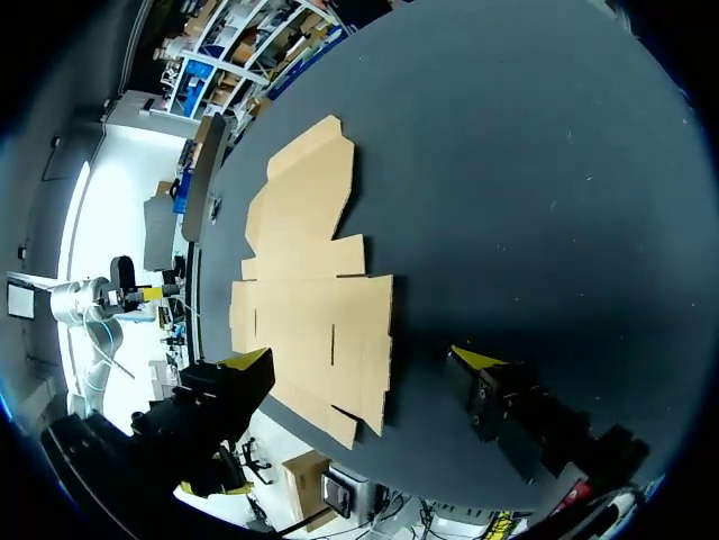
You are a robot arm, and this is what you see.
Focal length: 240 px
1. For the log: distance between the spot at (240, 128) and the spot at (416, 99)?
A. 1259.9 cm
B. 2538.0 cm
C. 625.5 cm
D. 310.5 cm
D
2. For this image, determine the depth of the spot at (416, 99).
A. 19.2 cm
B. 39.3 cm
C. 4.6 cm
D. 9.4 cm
A
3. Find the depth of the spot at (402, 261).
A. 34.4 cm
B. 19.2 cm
B
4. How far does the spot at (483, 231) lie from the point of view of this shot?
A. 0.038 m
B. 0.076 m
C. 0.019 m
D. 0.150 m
D
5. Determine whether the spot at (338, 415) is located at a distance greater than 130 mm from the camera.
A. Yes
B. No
A
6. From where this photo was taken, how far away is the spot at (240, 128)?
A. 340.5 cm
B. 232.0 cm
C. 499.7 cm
B
